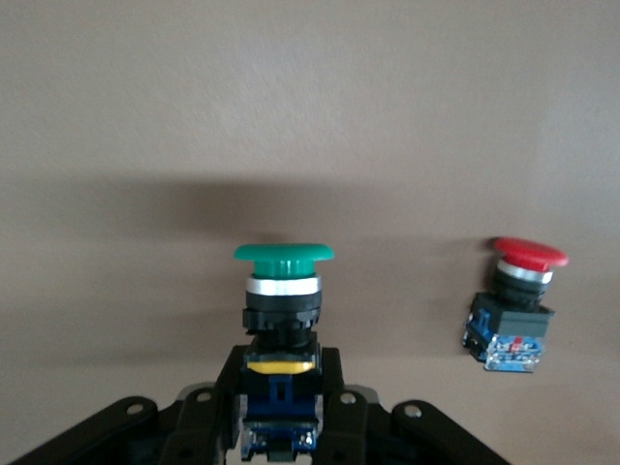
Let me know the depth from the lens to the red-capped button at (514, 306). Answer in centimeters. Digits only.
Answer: 22
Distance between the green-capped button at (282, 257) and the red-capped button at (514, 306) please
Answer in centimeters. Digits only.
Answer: 16
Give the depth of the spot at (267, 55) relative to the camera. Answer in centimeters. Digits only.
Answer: 20
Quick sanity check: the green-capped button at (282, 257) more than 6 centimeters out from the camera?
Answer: yes
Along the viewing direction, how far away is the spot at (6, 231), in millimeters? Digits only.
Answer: 200
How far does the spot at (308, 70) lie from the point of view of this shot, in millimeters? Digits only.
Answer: 202
